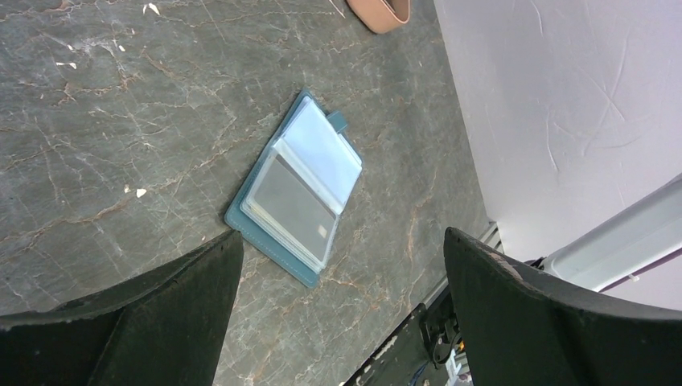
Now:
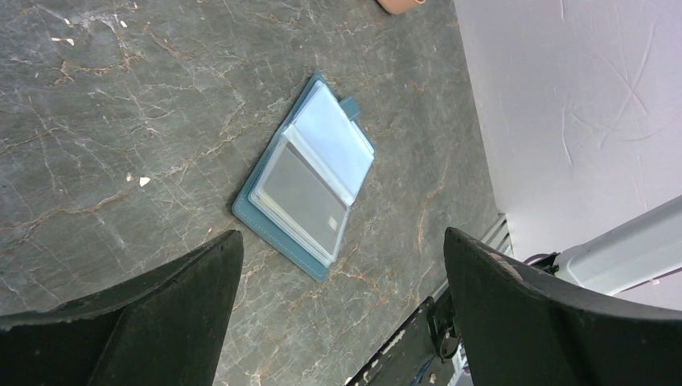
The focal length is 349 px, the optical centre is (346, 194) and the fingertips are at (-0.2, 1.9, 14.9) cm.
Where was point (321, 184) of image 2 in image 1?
[310, 194]
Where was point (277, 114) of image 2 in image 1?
[266, 129]
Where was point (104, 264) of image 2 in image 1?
[103, 271]
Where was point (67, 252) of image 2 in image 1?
[68, 259]
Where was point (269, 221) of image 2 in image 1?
[260, 229]
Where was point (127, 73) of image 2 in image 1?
[125, 93]
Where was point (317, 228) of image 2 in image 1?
[307, 236]
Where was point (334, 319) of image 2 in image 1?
[326, 325]
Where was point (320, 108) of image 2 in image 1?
[308, 122]
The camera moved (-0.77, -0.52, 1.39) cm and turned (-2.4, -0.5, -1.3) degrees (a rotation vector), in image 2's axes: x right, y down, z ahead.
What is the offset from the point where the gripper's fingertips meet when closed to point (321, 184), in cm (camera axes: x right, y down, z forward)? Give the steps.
In image 1: (310, 194)
Lens distortion: small
Corrected for the turn = (310, 194) rotated by (2.4, 0.5, 1.3) degrees = (313, 179)
Shift in x = 313 - 321 = -8 px, too small to triangulate
Depth ~ 29.3 cm
Right of the camera = (x - centre x) * depth / focal length = (321 - 346) * 29.3 / 349 = -2.1 cm
Down from the camera = (y - centre y) * depth / focal length = (184 - 194) * 29.3 / 349 = -0.8 cm
Offset = (right, down, depth) - fingertips = (-2.1, -0.8, 29.3) - (-0.2, 1.9, 14.9) = (-1.9, -2.7, 14.4) cm
Between the fingers? no
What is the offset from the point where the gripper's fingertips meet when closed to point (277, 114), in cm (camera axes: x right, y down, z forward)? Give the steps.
In image 1: (266, 129)
Lens distortion: small
Corrected for the turn = (266, 129) rotated by (2.4, 0.5, 1.3) degrees = (270, 112)
Shift in x = 270 - 277 = -7 px, too small to triangulate
Depth ~ 28.1 cm
Right of the camera = (x - centre x) * depth / focal length = (277 - 346) * 28.1 / 349 = -5.6 cm
Down from the camera = (y - centre y) * depth / focal length = (114 - 194) * 28.1 / 349 = -6.4 cm
Offset = (right, down, depth) - fingertips = (-5.6, -6.4, 28.1) - (-0.2, 1.9, 14.9) = (-5.4, -8.3, 13.2) cm
Between the fingers? no
